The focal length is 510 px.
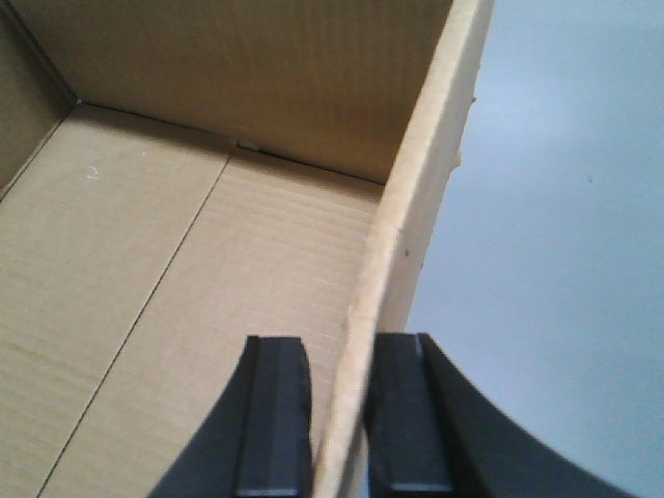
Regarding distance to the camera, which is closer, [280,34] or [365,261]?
[365,261]

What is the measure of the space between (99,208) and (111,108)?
8.5 centimetres

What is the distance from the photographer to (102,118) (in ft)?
1.253

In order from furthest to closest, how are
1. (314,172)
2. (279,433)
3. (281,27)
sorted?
(314,172)
(281,27)
(279,433)

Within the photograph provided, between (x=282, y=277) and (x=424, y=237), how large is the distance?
14.7cm

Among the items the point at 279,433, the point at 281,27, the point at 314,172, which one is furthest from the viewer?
the point at 314,172

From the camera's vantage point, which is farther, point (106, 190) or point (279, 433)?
point (106, 190)

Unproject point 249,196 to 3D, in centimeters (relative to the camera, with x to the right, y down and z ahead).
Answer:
(-5.4, -2.4, 33.9)

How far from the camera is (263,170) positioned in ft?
1.138

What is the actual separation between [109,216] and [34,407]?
122 mm

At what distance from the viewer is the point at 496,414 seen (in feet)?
0.262

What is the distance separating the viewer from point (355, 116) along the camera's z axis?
0.942 ft

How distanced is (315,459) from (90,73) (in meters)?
0.342

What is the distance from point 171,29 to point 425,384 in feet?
0.836

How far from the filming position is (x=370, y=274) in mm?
104

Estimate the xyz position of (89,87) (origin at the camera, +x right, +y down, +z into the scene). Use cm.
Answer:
(-17.1, -10.3, 36.7)

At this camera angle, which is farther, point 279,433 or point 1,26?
point 1,26

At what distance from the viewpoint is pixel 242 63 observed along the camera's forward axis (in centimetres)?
28.4

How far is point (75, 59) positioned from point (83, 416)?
0.227 metres

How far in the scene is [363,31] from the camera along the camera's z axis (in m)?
0.233

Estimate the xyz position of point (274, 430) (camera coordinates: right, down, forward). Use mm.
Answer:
(-9, 31, 80)

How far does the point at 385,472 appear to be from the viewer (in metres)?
0.074

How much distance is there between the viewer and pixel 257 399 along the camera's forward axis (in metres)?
0.088
